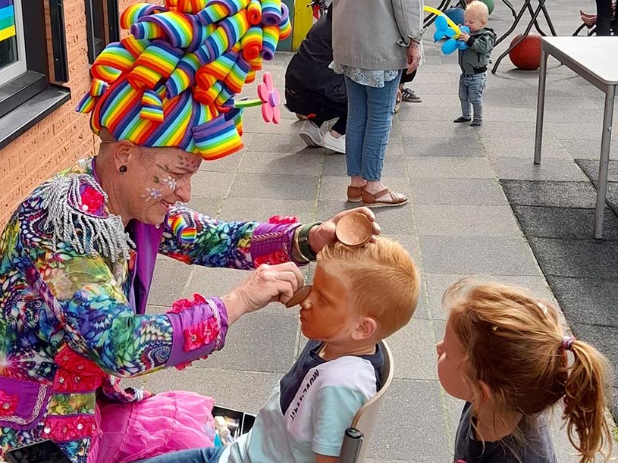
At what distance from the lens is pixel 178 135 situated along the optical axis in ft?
6.91

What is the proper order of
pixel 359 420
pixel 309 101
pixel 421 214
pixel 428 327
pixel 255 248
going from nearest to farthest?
pixel 359 420 < pixel 255 248 < pixel 428 327 < pixel 421 214 < pixel 309 101

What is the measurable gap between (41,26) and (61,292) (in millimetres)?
3404

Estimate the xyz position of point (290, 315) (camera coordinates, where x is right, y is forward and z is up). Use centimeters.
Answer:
(-9, 435, -42)

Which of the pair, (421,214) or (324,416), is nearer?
(324,416)

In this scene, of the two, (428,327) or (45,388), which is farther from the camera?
(428,327)

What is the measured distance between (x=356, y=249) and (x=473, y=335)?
382 millimetres

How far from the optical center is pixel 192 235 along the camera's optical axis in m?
2.60

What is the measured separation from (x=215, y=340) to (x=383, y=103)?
13.0 ft

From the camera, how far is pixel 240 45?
2088 mm

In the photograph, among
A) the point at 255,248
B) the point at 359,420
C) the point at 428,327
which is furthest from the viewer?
the point at 428,327

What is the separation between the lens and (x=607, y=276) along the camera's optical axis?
4914 millimetres

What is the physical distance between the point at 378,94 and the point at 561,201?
156 cm

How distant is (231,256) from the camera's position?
263 centimetres

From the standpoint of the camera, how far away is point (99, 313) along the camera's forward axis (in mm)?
1947

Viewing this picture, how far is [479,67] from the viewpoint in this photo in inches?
310

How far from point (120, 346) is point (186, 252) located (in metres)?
0.71

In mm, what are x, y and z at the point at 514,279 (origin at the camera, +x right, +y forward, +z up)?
(1147, 4864, -267)

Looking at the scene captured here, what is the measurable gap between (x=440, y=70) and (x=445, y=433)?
8103 millimetres

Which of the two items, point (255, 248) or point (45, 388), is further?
point (255, 248)

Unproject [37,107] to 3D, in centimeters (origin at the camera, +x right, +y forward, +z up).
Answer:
(-148, 471, 68)

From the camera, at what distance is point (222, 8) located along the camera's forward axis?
6.60 ft

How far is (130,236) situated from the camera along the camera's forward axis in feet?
7.60
